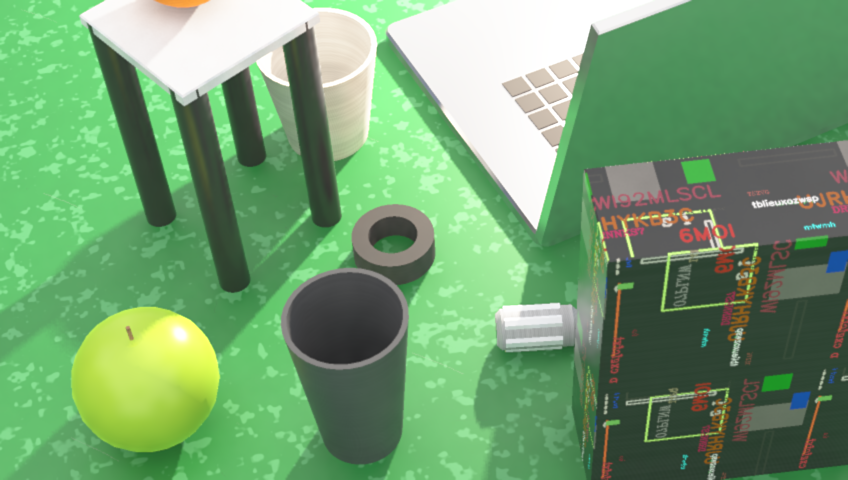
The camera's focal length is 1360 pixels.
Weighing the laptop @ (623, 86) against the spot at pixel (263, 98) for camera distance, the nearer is the laptop @ (623, 86).
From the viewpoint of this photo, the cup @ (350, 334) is 773 millimetres away.
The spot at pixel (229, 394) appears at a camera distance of 821 millimetres.
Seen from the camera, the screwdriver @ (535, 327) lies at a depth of 813 millimetres.
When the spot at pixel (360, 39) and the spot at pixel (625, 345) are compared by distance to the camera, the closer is the spot at pixel (625, 345).
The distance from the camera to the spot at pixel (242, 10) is 786 millimetres.
